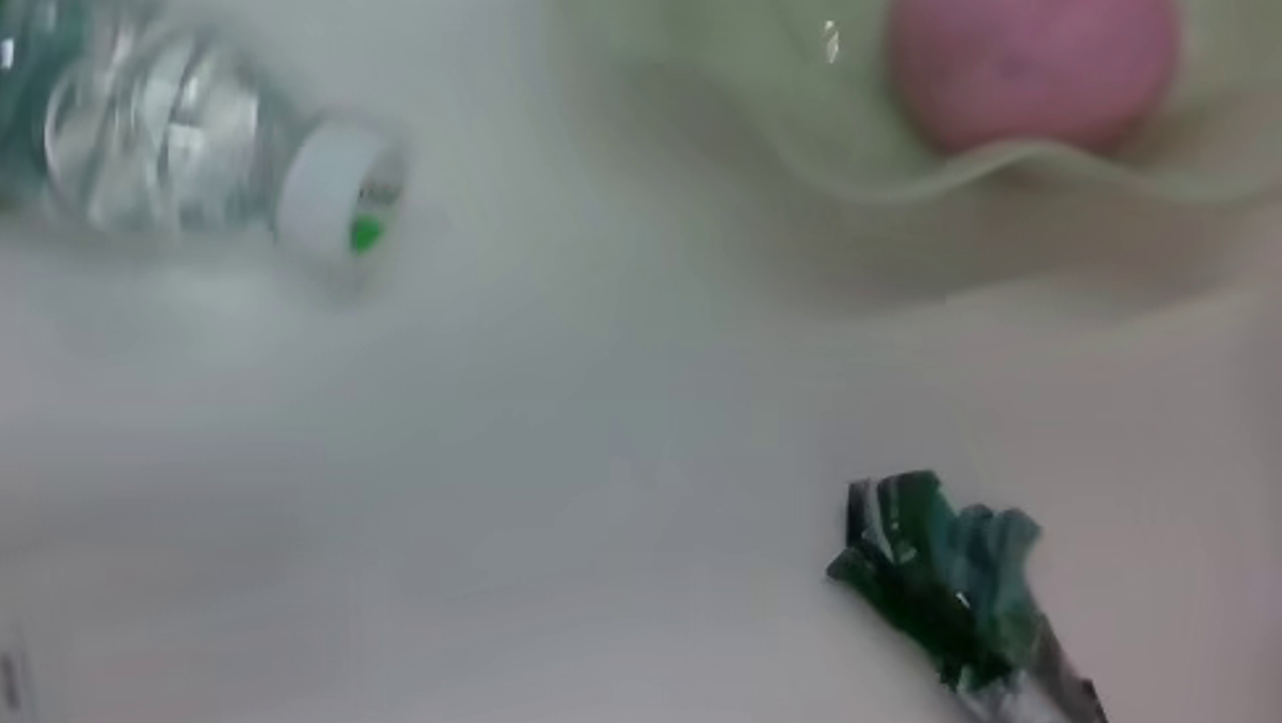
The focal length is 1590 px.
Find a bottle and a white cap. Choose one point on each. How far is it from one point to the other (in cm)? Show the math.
Bottle: pixel (88, 98), depth ≈ 36.1 cm
White cap: pixel (345, 182), depth ≈ 35.1 cm
Difference across the image ≈ 6.2 cm
Depth difference = 36.1 - 35.1 = 1.0 cm
Total distance = sqrt(difference across the image^2 + depth difference^2) = sqrt(6.2^2 + 1.0^2) = 6.3 cm
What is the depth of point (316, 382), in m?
0.37
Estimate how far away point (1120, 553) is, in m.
0.33
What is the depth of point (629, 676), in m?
0.33
